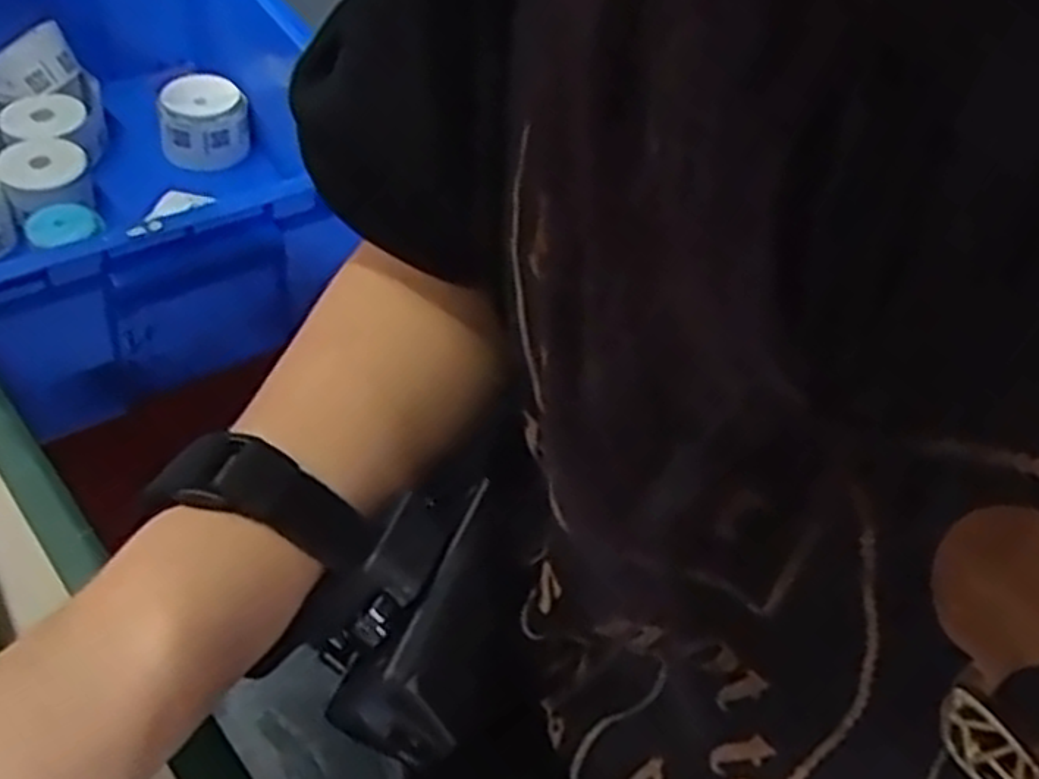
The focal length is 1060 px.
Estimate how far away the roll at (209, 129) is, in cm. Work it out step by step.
Edges: (203, 73), (203, 172)
True span ~ 8.0 cm
Span in pixels = 172 - 73 = 99 px
Distance = focal length * true span / span in pixels = 1060 * 8.0 / 99 = 85.7 cm
